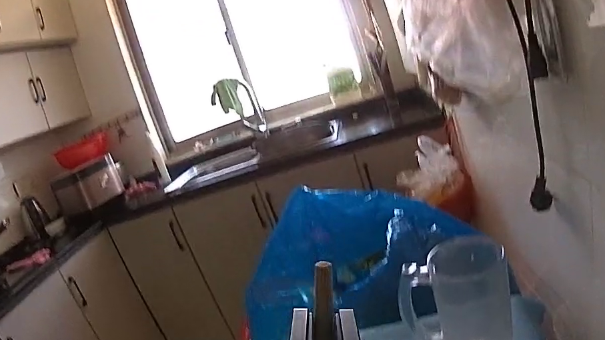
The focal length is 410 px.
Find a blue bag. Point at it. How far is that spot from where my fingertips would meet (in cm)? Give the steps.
Where the fingertips would meet: pixel (319, 328), depth ≈ 12.9 cm
Blue bag: pixel (373, 233), depth ≈ 81.1 cm
Forward = object depth − fingertip depth = 81.1 − 12.9 = 68.2 cm
Right of the fingertips ≈ 11.4 cm
Down from the fingertips ≈ -0.1 cm
Total distance = √(forward² + right² + down²) = √(68.2² + 11.4² + (-0.1)²) = 69.1 cm
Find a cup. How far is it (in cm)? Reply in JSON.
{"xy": [465, 272], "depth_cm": 38.8}
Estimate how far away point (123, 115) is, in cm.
198.5
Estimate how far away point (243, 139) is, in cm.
197.9
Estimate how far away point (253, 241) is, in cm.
157.4
